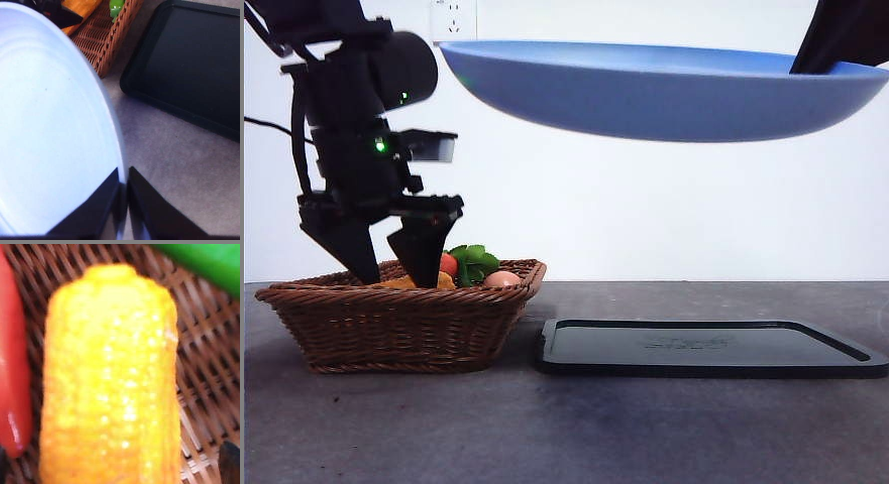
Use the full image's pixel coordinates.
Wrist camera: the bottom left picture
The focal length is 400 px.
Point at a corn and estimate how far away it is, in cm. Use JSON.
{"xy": [109, 421], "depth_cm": 11.7}
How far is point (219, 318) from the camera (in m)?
0.16
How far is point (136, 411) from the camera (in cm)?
11.8
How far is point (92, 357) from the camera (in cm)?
11.8
